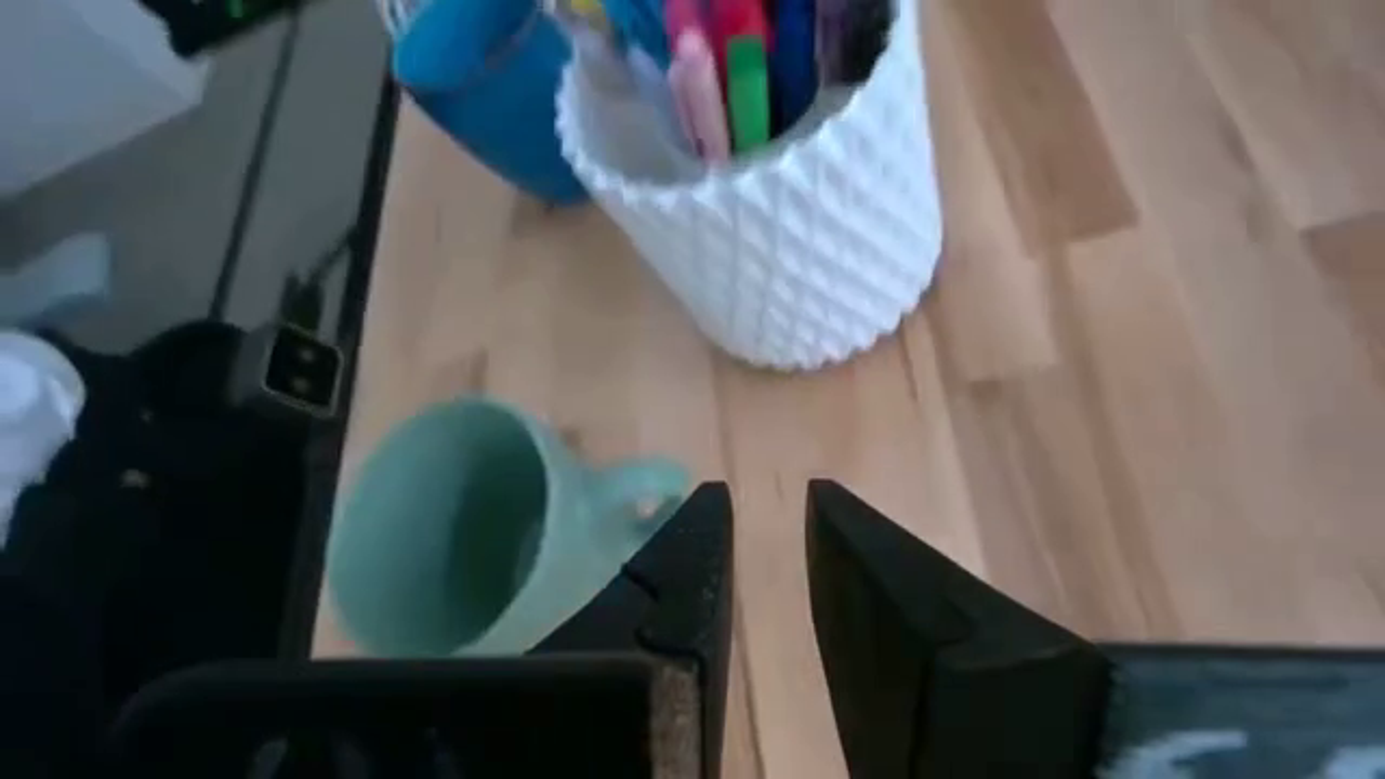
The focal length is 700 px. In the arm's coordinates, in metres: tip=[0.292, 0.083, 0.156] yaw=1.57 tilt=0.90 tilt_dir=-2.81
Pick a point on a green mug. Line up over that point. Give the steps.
Green mug: at (444, 531)
Spot straight below the gripper: (919, 645)
Offset right in the picture ≈ -0.165 m
Offset up in the picture ≈ 0.042 m
Picture right, in the arm's axes = (cos(yaw), sin(yaw)) = (cos(1.57), sin(1.57)) = (0.001, 1.000)
Picture up, in the arm's axes = (-sin(yaw), cos(yaw)) = (-1.000, 0.001)
Move = offset right × picture right + offset up × picture up = -0.165 × (0.001, 1.000) + 0.042 × (-1.000, 0.001) = (-0.042, -0.165) m
Target = tip + move = (0.292, 0.083) + (-0.042, -0.165) = (0.250, -0.082) m
Length of the move = √((-0.042)² + (-0.165)²) = 0.170 m
Lined up to begin with (within 0.02 m)? 0.170 ≥ 0.02, so no
